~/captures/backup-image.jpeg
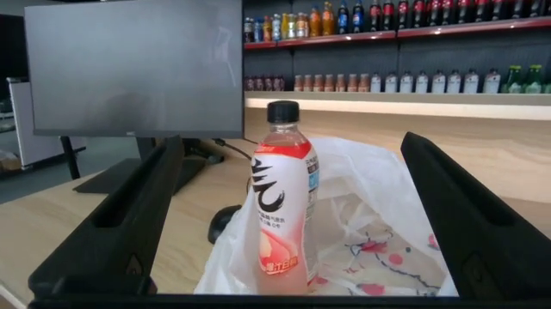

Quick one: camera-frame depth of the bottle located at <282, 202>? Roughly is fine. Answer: Measured from the camera, the bottle located at <282, 202> is 0.26 m away.
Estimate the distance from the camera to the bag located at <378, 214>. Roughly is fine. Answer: The bag located at <378, 214> is at a depth of 0.39 m.
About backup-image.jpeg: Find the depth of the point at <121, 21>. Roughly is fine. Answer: The point at <121, 21> appears at a camera distance of 0.57 m.
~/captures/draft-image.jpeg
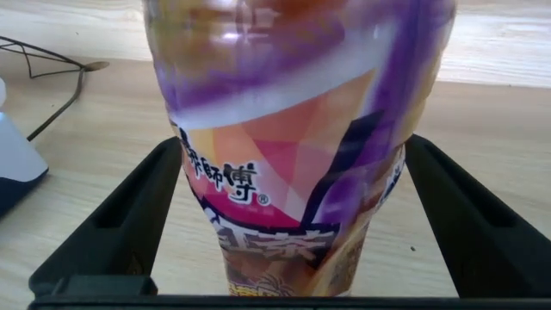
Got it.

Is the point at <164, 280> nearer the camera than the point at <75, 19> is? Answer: yes
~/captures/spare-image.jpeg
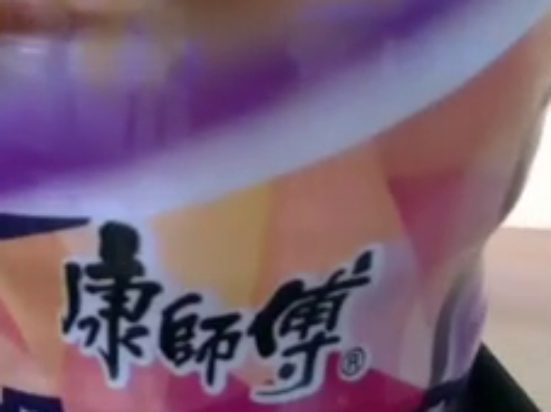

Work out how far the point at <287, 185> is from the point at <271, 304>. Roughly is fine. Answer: The 3D distance between the point at <287, 185> and the point at <271, 304> comes to 0.01 m.
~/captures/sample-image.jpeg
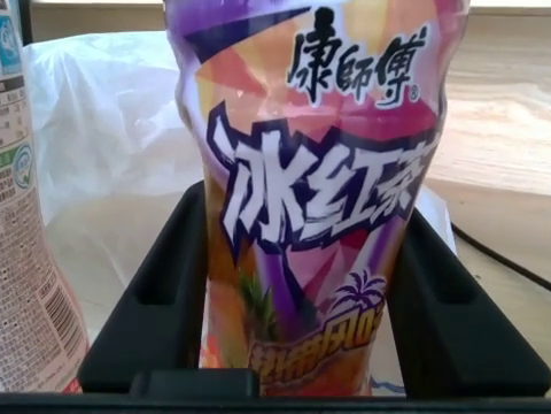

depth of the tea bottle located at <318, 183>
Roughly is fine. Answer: Along the camera's viewing axis, the tea bottle located at <318, 183> is 0.07 m out.
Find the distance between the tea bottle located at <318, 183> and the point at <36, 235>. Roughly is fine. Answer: The segment joining the tea bottle located at <318, 183> and the point at <36, 235> has a length of 0.09 m.
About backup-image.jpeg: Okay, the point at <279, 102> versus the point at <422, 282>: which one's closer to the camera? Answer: Of the point at <422, 282> and the point at <279, 102>, the one nearer the lens is the point at <279, 102>.
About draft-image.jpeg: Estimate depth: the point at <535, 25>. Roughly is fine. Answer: Seen from the camera, the point at <535, 25> lies at a depth of 0.32 m.
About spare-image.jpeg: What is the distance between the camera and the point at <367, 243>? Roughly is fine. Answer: As far as I can tell, the point at <367, 243> is 0.07 m from the camera.
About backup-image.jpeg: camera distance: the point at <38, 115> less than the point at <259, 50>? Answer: yes
